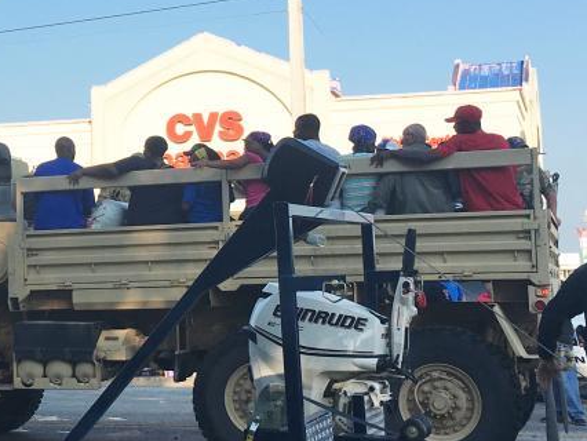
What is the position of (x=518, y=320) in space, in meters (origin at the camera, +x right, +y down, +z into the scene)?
(1.78, 0.80, 10.07)

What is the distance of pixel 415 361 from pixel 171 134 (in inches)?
943

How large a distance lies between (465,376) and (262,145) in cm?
248

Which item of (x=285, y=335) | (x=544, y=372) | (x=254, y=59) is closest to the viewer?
(x=285, y=335)

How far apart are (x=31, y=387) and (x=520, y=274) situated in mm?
4220

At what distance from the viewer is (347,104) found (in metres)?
32.8

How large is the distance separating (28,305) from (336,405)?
597 centimetres

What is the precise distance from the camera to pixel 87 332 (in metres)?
10.4

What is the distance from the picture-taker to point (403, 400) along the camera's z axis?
974 cm

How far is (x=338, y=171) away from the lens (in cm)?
493

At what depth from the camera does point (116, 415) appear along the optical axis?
14.2 meters

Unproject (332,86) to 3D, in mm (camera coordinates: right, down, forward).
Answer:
(1128, -3919, 37034)

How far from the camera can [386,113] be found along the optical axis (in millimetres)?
32608

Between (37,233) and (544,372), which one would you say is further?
(37,233)

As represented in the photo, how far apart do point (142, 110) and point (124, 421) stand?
20486mm

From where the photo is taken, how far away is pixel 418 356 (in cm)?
957

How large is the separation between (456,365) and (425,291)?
0.63 m

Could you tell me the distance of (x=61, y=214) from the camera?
10.6 meters

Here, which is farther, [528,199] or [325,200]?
[528,199]

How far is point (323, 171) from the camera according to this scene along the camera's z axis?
4.88 metres

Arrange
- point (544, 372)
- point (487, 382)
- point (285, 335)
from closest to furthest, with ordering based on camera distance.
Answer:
1. point (285, 335)
2. point (544, 372)
3. point (487, 382)

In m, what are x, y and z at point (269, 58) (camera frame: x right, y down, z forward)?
(-0.64, -4.16, 32.47)

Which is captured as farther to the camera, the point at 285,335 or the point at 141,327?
the point at 141,327
